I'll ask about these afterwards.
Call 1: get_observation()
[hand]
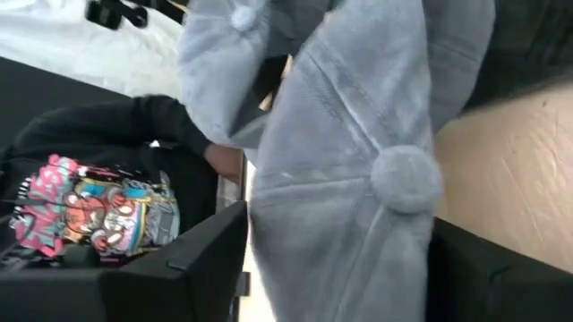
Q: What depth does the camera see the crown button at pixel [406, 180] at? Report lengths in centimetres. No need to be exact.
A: Approximately 8cm.
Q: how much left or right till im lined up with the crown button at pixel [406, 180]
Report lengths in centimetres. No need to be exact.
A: Roughly 2cm to the right.
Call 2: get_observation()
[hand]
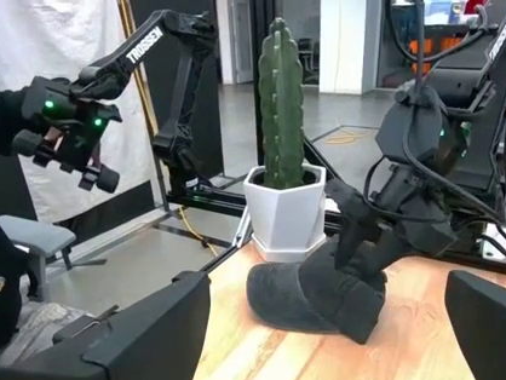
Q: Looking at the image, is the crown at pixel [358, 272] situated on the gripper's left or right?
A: Right, as far as I can tell.
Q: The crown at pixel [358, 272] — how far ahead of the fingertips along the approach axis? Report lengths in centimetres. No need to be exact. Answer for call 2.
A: Around 36cm forward.
